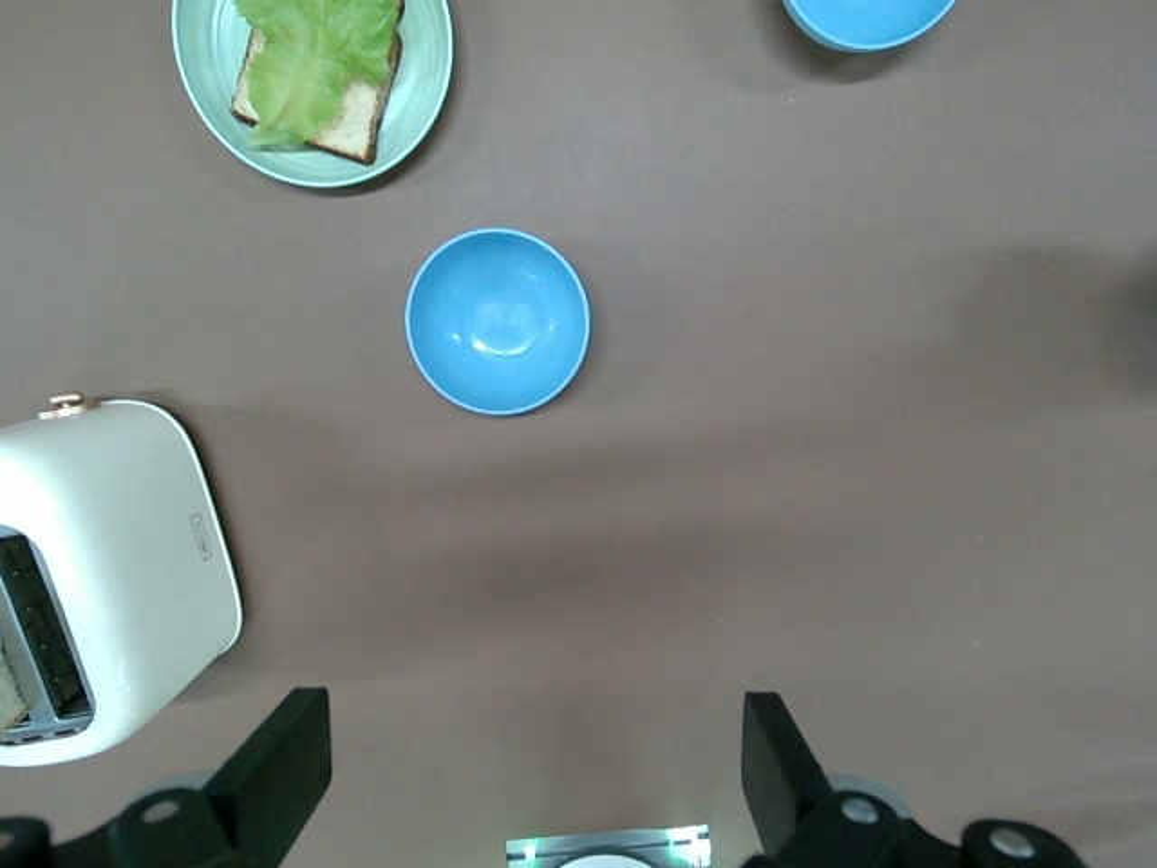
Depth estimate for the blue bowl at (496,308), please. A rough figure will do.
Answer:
55 centimeters
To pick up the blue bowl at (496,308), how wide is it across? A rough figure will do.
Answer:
13 centimeters
